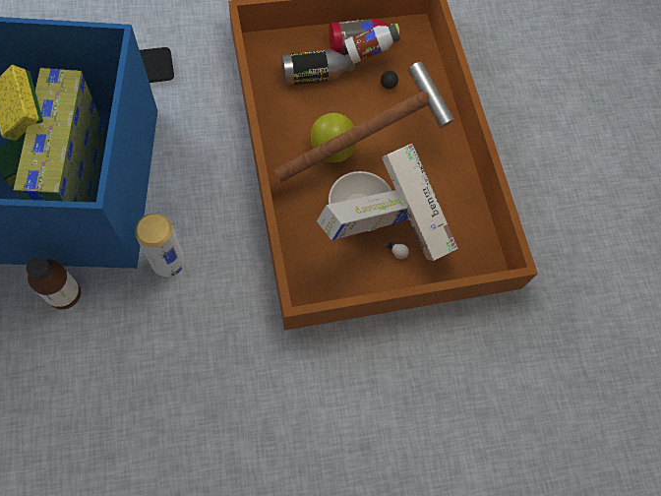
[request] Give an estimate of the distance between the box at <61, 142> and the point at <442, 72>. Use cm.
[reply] 69.3cm.
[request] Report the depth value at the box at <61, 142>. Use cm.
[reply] 92.1cm.
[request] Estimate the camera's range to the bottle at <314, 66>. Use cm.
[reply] 114.6cm.
